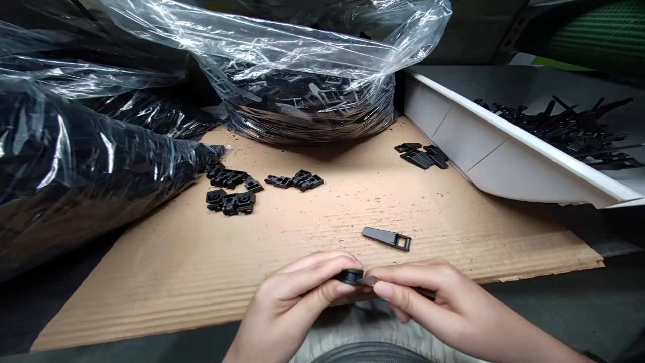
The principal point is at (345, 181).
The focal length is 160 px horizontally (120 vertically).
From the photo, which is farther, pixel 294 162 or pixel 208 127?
pixel 208 127

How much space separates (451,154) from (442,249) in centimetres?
20.9

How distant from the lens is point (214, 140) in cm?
32.7

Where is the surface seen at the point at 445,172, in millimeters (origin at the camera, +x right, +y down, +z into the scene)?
(173, -20, 276)

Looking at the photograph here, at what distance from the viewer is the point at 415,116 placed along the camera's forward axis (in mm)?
369

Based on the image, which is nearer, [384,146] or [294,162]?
[294,162]

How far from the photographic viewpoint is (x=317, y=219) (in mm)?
212

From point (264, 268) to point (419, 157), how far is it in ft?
1.001

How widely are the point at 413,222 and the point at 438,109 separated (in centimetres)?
27.2

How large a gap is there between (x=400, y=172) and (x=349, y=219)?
5.47 inches

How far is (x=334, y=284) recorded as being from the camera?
0.402 ft

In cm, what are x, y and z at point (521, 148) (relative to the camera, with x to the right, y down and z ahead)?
(19.8, -4.8, 17.9)

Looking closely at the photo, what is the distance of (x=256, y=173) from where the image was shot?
26.3 centimetres

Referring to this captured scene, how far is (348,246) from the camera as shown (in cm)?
18.8

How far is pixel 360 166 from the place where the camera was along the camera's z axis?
11.07 inches

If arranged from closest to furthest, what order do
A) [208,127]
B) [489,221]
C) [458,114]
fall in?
[489,221] → [458,114] → [208,127]

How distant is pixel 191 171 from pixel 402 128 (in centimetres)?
41.4

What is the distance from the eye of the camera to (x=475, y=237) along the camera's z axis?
19.8 centimetres

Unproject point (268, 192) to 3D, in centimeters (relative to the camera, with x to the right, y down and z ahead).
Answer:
(-11.4, 2.3, 24.0)

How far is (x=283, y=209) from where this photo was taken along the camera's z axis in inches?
8.70

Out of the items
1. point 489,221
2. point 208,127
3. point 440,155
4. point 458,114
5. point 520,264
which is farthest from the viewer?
point 208,127

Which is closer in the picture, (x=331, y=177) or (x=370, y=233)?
(x=370, y=233)

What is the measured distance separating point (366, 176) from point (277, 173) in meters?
0.145
